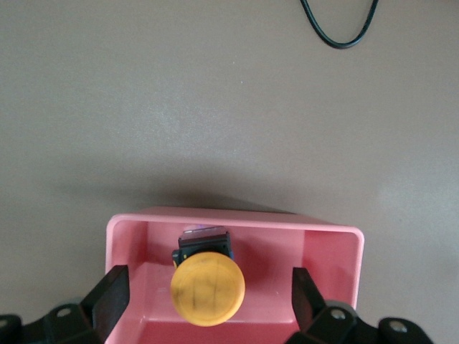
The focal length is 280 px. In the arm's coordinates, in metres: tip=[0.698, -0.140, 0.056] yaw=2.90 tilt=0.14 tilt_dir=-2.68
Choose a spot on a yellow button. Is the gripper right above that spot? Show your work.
Yellow button: at (208, 284)
Going straight down, the gripper lands at: (213, 274)
Gap right in the picture ≈ -0.004 m
Gap up in the picture ≈ 0.003 m
Picture right, in the arm's axes = (cos(yaw), sin(yaw)) = (cos(2.90), sin(2.90)) = (-0.971, 0.239)
Picture up, in the arm's axes = (-sin(yaw), cos(yaw)) = (-0.239, -0.971)
Move = gap right × picture right + gap up × picture up = -0.004 × (-0.971, 0.239) + 0.003 × (-0.239, -0.971) = (0.003, -0.004) m
New position = tip + move = (0.698, -0.140) + (0.003, -0.004) = (0.701, -0.144) m
Distance to move = √(0.003² + (-0.004)²) = 0.005 m
Lined up (within 0.02 m)? 0.005 < 0.02, so yes
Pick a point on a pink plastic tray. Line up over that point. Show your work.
Pink plastic tray: at (271, 243)
Going straight down, the gripper lands at: (213, 274)
Gap right in the picture ≈ 0.050 m
Gap up in the picture ≈ 0.001 m
Picture right, in the arm's axes = (cos(yaw), sin(yaw)) = (cos(2.90), sin(2.90)) = (-0.971, 0.239)
Picture up, in the arm's axes = (-sin(yaw), cos(yaw)) = (-0.239, -0.971)
Move = gap right × picture right + gap up × picture up = 0.050 × (-0.971, 0.239) + 0.001 × (-0.239, -0.971) = (-0.049, 0.011) m
New position = tip + move = (0.698, -0.140) + (-0.049, 0.011) = (0.649, -0.129) m
Distance to move = √((-0.049)² + 0.011²) = 0.050 m
Lined up already (within 0.02 m)? 0.050 ≥ 0.02, so no
